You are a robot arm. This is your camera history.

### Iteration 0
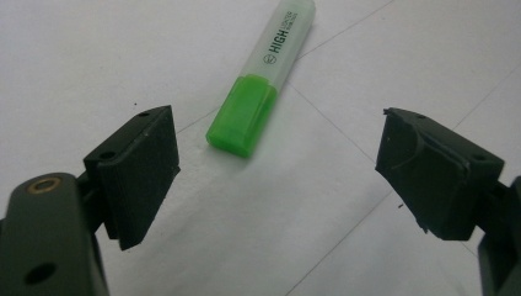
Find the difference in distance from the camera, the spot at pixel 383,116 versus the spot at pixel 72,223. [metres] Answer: 0.096m
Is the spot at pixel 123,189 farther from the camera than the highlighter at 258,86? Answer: no
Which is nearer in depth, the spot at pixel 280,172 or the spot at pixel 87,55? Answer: the spot at pixel 280,172
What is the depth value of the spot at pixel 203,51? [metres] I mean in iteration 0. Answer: 0.170m

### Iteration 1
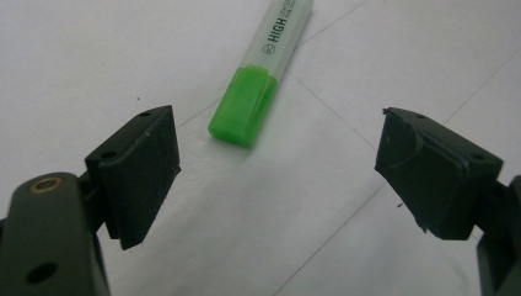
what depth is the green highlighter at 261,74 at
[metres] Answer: 0.142m

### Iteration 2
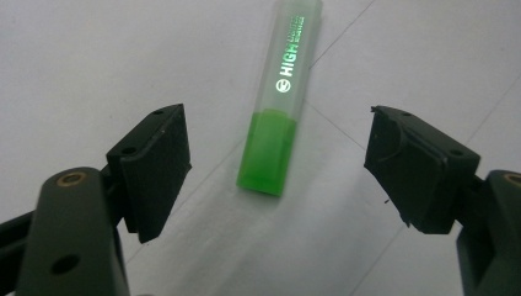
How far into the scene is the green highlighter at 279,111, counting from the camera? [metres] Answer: 0.137m
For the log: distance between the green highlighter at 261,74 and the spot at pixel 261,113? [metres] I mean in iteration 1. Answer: 0.021m
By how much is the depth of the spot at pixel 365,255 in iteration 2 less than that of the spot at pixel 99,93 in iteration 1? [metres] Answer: 0.021m
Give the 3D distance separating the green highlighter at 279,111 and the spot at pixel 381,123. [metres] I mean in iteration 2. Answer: 0.052m
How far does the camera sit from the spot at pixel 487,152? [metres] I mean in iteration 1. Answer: 0.068m
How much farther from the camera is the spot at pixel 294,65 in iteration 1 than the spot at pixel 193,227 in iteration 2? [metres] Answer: 0.022m
